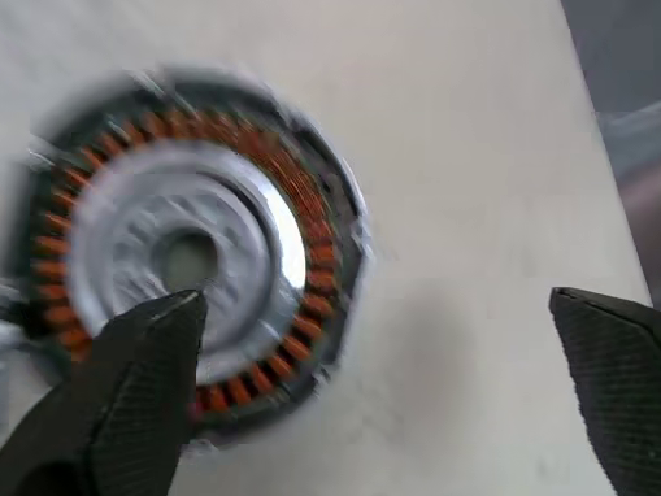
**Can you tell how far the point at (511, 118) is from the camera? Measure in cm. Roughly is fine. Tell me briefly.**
16 centimeters from the camera.

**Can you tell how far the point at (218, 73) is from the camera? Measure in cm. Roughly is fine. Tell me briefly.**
14 centimeters from the camera.

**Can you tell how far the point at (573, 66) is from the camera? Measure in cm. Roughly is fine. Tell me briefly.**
16 centimeters from the camera.

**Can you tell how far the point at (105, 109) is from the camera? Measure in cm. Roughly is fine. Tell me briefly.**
12 centimeters from the camera.

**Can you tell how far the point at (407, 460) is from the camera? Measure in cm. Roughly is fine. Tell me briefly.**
15 centimeters from the camera.

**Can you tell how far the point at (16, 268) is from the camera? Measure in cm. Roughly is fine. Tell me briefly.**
11 centimeters from the camera.

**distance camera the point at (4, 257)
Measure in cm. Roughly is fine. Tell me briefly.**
Somewhere near 12 centimeters.

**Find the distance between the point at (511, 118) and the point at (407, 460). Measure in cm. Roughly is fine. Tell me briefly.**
roughly 11 centimeters

